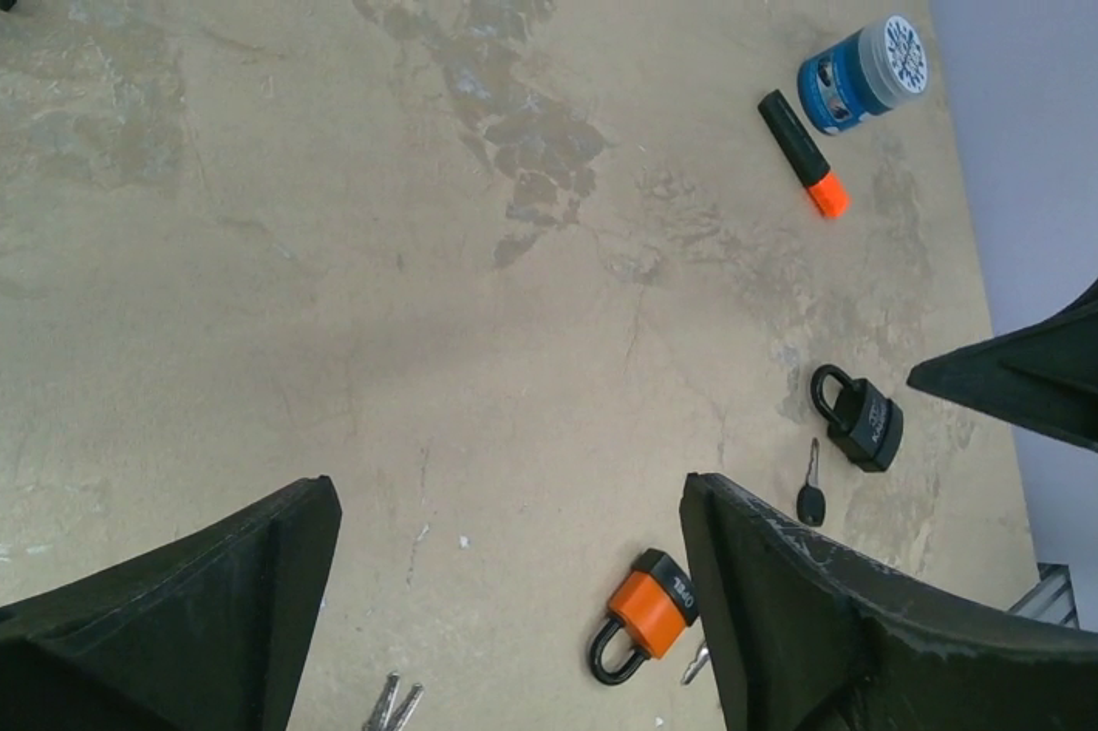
Rotate this picture by 180°. Which side is the black padlock @ (866, 421) on relative to the orange padlock @ (653, 603), left or right? left
If the orange padlock @ (653, 603) is going to bump into the black padlock @ (866, 421) by moving sideways, it has to move which way in the picture, left or right? right
Would the test x > width / 2 evaluate to true for the key @ (812, 506)? yes
